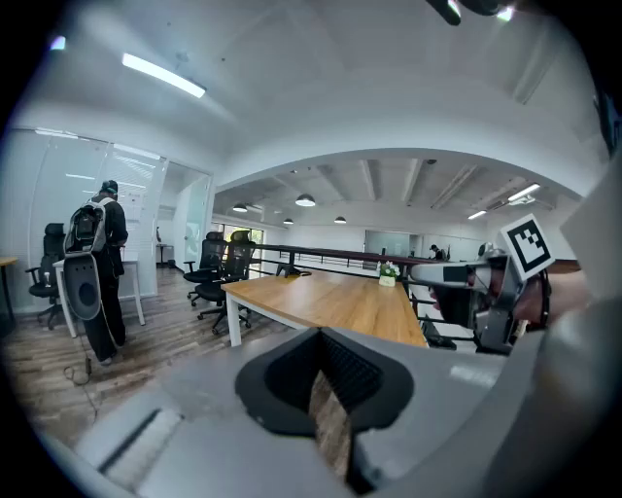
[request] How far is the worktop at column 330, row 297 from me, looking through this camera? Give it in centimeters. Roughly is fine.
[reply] Looks like 79 centimeters.
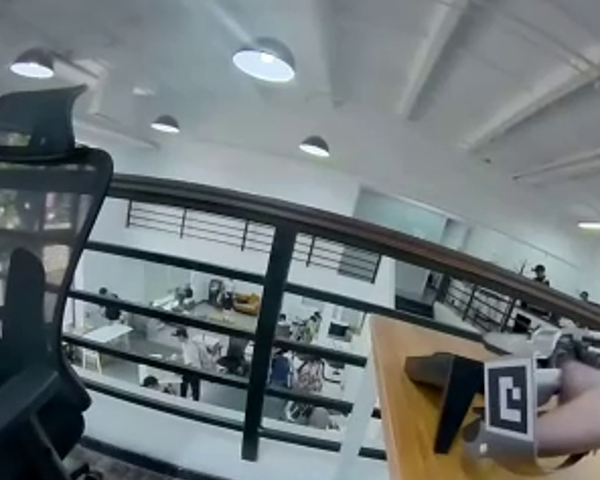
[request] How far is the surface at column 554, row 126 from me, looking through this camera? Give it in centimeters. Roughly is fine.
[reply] Looks like 378 centimeters.
